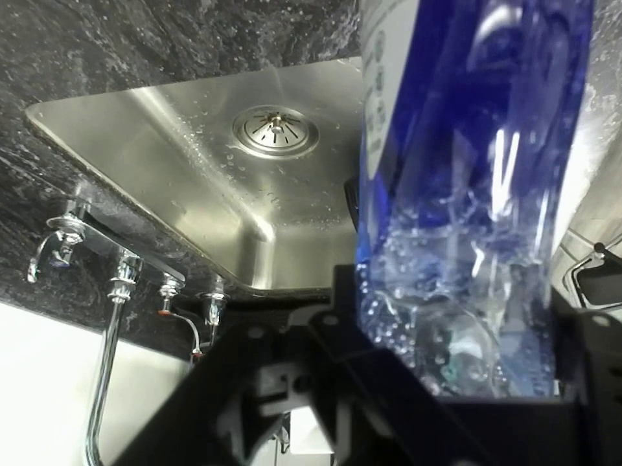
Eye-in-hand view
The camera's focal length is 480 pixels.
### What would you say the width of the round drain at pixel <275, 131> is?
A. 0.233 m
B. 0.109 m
B. 0.109 m

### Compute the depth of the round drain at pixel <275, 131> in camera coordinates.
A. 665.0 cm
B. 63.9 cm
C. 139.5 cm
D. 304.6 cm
B. 63.9 cm

